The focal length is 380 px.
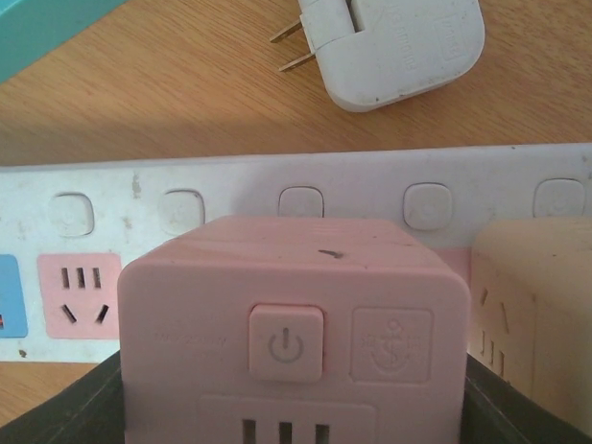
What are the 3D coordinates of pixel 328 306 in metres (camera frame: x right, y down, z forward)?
(0.005, 0.014, 0.062)

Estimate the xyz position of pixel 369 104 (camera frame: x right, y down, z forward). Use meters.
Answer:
(0.026, -0.041, 0.131)

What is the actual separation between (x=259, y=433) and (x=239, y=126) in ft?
0.385

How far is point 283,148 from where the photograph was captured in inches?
6.06

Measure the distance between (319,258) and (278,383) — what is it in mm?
22

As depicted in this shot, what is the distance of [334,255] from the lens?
0.070 metres

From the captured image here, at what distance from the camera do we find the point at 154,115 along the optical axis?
0.156 m

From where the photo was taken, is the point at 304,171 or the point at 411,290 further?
the point at 304,171

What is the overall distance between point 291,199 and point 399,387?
0.248 feet

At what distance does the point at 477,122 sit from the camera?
0.147 m

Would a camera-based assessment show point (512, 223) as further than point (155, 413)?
Yes

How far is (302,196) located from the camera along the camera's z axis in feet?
0.418

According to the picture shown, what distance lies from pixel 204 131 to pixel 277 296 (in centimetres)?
11.1

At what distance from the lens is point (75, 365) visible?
178 mm

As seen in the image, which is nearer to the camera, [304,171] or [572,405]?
[572,405]

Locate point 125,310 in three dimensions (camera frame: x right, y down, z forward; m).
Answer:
(-0.030, 0.016, 0.066)

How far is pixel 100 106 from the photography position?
157mm

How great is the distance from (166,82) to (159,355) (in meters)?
0.123

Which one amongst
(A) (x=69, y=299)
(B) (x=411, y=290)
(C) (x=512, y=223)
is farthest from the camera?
(A) (x=69, y=299)

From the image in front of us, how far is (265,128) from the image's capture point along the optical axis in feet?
0.503

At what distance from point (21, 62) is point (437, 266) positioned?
7.06 inches

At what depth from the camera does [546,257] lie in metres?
0.086

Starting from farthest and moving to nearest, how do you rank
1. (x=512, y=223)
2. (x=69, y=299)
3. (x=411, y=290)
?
(x=69, y=299)
(x=512, y=223)
(x=411, y=290)
